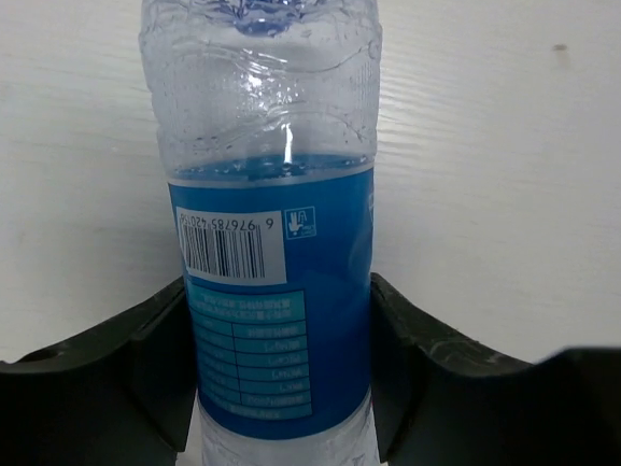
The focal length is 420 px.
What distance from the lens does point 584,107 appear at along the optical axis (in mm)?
181

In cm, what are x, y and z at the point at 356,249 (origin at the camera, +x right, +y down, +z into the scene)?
(1.2, 0.4, 10.9)

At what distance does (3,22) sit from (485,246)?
0.21 m

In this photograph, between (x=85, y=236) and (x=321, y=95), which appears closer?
(x=321, y=95)

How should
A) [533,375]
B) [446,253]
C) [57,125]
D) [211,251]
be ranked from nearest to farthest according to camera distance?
[533,375]
[211,251]
[57,125]
[446,253]

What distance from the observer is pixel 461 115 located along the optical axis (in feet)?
0.57

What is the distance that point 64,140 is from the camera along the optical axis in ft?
0.51

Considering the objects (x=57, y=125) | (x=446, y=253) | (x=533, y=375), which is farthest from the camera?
(x=446, y=253)

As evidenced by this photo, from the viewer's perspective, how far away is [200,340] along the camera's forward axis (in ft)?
0.37

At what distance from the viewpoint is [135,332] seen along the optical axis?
0.292 feet

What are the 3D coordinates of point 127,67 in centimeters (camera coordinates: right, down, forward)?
(-6.8, -6.1, 15.4)

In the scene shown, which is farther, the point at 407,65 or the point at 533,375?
the point at 407,65

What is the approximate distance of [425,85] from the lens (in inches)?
6.69

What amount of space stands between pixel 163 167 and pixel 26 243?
0.205 ft

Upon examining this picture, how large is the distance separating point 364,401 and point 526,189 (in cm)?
12.1

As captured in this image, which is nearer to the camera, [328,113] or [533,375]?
[533,375]

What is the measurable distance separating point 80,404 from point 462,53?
173 millimetres

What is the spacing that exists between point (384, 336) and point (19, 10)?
0.17 m

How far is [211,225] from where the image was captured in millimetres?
98

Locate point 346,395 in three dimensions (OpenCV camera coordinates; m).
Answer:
(0.010, 0.044, 0.115)

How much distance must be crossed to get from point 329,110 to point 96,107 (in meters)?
0.10

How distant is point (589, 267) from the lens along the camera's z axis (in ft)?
0.65

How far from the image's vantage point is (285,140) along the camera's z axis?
9.9 centimetres
